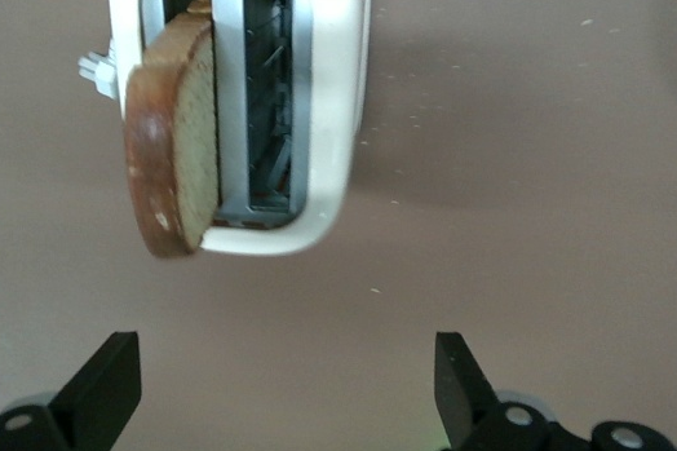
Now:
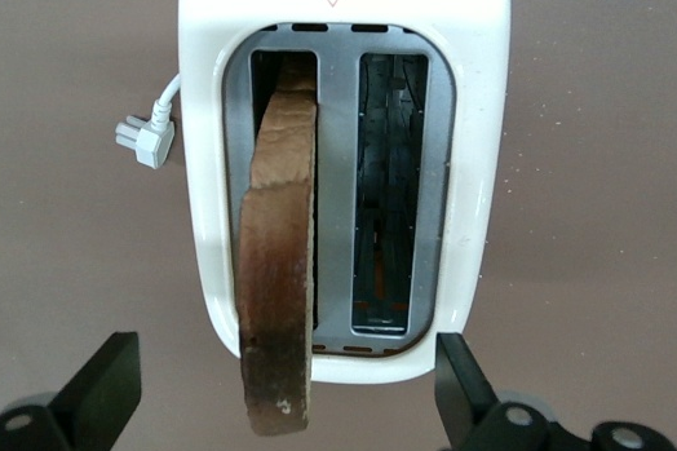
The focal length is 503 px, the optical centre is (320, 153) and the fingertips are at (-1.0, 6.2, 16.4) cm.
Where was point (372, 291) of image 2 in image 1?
[271, 186]
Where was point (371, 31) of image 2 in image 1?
out of view
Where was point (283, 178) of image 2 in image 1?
[166, 60]
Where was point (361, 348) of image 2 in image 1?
[255, 223]
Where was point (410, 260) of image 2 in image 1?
[291, 151]
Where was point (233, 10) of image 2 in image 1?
out of view
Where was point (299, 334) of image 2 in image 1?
[166, 159]
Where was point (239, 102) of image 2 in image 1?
[154, 19]
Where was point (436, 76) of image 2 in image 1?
out of view
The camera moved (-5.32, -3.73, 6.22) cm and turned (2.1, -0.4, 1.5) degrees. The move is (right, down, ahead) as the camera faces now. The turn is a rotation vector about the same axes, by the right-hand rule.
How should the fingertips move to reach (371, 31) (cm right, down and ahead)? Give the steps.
Match in image 1: out of view, so can't triangulate
Depth ≈ 18.3 cm
Right of the camera = (x - centre x) × depth / focal length = (371 - 320) × 18.3 / 503 = 1.9 cm
Down from the camera = (y - centre y) × depth / focal length = (31 - 153) × 18.3 / 503 = -4.4 cm
Offset = (right, down, depth) - fingertips = (1.9, -4.4, 18.3) - (-1.0, 6.2, 16.4) = (2.9, -10.6, 1.9) cm
Between the fingers? no
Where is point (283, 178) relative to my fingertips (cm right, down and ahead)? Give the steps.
Match in image 1: (166, 60)
Lens distortion: small
Corrected for the turn = (166, 60) rotated by (-2.1, 0.4, -1.5) degrees = (169, 83)
Parallax in x = 169 - 283 = -114 px
Pixels from centre = 169 - 320 = -151 px
Depth = (focal length × move right - pixels from centre × move ahead) / parallax = (503 × (-5.32) - (-151) × 6.22) / (-114) = (-2675.96 - (-939.22)) / (-114) = -1736.74 / (-114) = 15.2 cm
Right of the camera = (x - centre x) × depth / focal length = (283 - 320) × 15.2 / 503 = -1.1 cm
Down from the camera = (y - centre y) × depth / focal length = (178 - 153) × 15.2 / 503 = 0.8 cm
Offset = (right, down, depth) - fingertips = (-1.1, 0.8, 15.2) - (-1.0, 6.2, 16.4) = (-0.1, -5.4, -1.2) cm
Between the fingers? no
